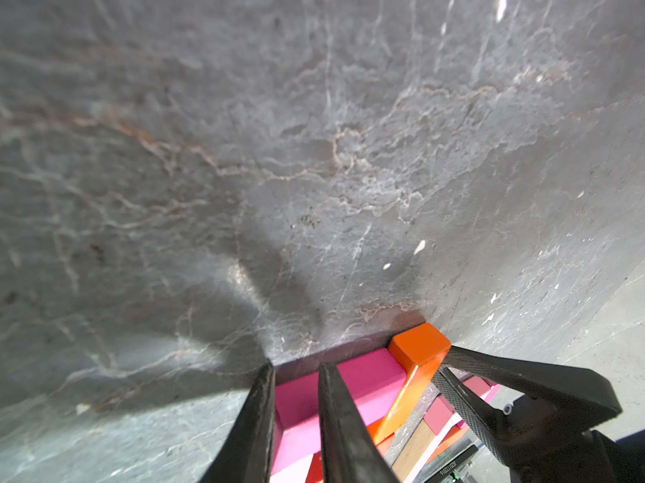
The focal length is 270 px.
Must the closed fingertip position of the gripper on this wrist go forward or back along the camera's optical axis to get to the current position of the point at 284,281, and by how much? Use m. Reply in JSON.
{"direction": "back", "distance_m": 0.020}

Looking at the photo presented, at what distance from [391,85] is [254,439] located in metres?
0.083

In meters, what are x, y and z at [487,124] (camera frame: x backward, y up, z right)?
(-0.091, 0.035, 0.053)

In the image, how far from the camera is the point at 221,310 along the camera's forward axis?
0.228 ft

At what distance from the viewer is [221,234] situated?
0.059 meters

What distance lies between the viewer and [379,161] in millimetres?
74

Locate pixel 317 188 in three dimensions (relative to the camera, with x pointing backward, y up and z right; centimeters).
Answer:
(-6.7, 1.3, -0.2)

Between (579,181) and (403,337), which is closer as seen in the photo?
(403,337)

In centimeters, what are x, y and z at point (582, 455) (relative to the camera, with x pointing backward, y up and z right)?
(-15.3, -10.0, 12.9)

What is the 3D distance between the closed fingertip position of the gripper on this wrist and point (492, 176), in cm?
10.2

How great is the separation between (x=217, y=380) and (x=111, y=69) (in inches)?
3.11

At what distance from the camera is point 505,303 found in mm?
203

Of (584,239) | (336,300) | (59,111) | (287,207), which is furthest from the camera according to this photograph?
(584,239)

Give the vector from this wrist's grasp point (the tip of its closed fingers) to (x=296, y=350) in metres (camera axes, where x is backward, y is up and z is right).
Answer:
(0.000, 0.011, -0.001)

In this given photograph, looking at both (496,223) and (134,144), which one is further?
(496,223)

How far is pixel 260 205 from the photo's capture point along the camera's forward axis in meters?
0.061

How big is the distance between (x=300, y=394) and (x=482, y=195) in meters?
0.100

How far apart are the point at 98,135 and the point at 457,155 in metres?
0.095

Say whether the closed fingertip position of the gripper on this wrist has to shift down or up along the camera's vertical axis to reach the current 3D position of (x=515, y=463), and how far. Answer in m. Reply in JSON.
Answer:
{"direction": "down", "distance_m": 0.068}

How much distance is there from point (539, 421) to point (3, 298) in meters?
0.215

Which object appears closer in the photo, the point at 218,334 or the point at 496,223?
the point at 218,334

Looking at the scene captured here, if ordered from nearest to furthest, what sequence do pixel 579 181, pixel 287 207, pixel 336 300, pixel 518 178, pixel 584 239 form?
pixel 287 207, pixel 336 300, pixel 518 178, pixel 579 181, pixel 584 239

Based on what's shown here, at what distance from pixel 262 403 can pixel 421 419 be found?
220 mm

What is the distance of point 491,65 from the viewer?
0.079 metres

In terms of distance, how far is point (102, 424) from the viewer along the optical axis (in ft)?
0.220

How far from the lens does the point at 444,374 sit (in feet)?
0.543

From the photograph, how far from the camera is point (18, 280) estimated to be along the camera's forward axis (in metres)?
0.042
